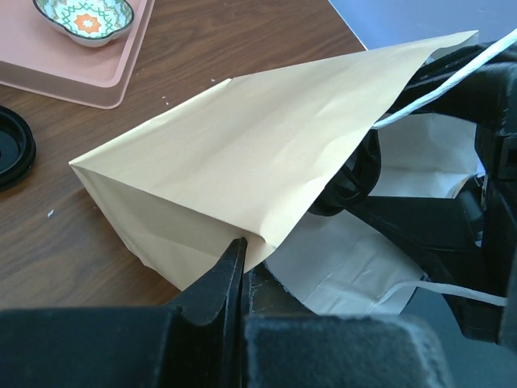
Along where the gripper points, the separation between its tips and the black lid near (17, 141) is 0.17 metres.
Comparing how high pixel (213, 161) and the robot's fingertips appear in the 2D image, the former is higher.
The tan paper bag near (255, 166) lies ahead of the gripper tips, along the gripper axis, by 0.03 metres.
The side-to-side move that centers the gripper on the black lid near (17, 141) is 0.24 metres left.
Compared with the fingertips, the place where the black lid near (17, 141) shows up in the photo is higher.
